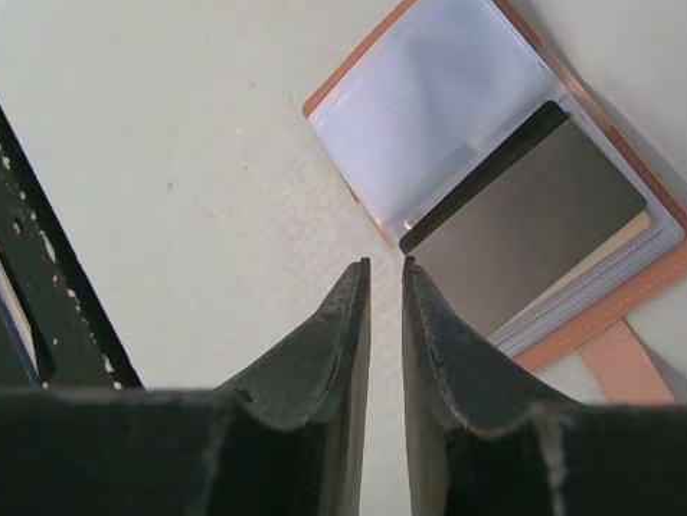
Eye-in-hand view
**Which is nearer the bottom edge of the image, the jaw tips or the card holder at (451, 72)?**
the jaw tips

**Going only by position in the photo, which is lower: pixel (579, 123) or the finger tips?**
the finger tips

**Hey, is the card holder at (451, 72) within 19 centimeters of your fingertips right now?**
yes

